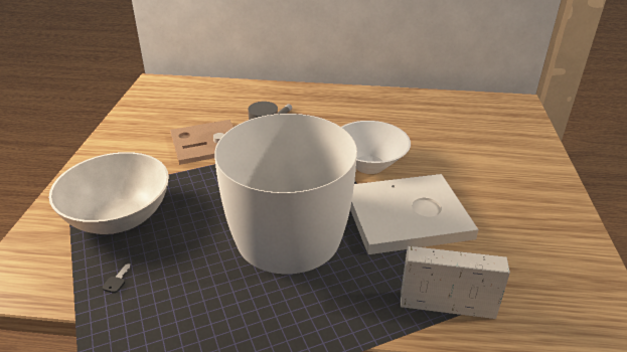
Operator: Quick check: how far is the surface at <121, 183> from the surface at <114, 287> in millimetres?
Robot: 198 millimetres
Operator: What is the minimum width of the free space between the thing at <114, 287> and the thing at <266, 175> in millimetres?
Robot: 134 millimetres
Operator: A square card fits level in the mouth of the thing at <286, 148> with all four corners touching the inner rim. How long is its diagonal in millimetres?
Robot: 173 millimetres
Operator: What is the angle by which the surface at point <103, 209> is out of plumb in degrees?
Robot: 88°
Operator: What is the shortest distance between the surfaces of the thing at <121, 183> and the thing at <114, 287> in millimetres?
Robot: 48 millimetres
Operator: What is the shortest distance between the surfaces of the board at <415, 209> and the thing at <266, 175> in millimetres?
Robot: 21 millimetres
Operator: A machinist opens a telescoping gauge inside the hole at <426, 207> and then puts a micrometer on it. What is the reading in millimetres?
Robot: 42 millimetres
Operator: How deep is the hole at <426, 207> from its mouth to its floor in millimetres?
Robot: 4 millimetres
